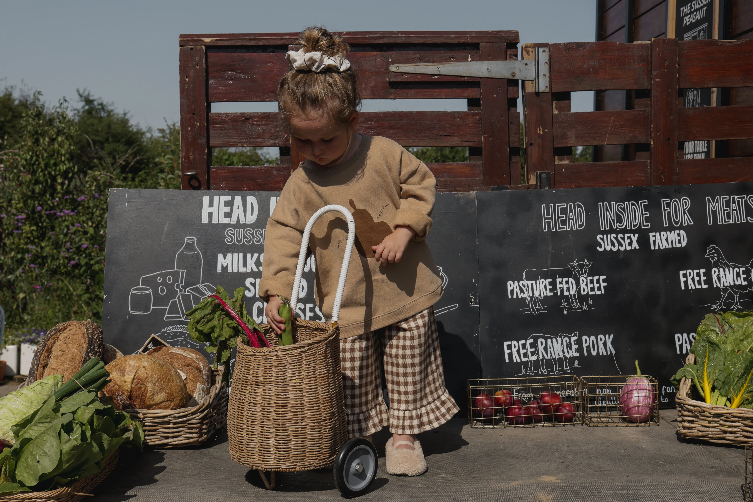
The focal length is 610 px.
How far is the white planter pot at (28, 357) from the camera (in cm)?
539.1
